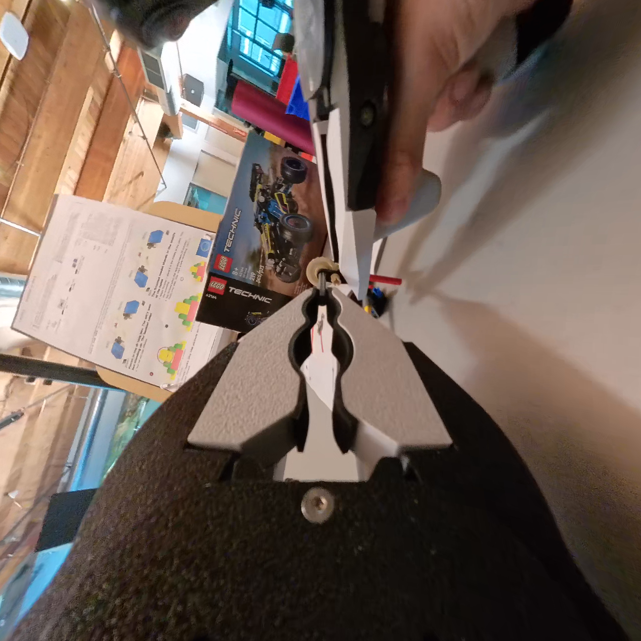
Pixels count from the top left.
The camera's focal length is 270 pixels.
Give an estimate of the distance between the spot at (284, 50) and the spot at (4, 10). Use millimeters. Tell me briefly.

From the spot at (284, 50) to the spot at (4, 10) it is 3255 millimeters.

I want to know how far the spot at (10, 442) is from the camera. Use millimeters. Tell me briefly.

Seen from the camera, the spot at (10, 442) lies at a depth of 4062 millimeters.

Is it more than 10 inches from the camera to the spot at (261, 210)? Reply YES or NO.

YES.

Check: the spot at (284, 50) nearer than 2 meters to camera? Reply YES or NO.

NO.

